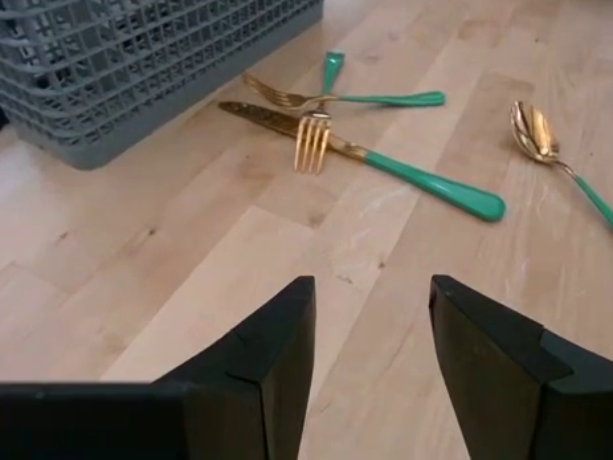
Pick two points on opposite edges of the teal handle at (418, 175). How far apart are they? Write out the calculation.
True size ≈ 9.8 cm
Edge pixels: (368, 153), (504, 214)
Size in pixels = √((504 - 368)² + (214 - 153)²) = 149 px
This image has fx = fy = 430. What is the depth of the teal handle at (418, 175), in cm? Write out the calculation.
Depth = focal length × true size / size in pixels = 430 × 9.8 / 149 = 28.3 cm
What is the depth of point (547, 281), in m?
0.24
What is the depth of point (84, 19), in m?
0.24
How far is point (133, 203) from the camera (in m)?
0.27
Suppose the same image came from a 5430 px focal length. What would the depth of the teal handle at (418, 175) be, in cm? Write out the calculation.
Depth = focal length × true size / size in pixels = 5430 × 9.8 / 149 = 357.1 cm
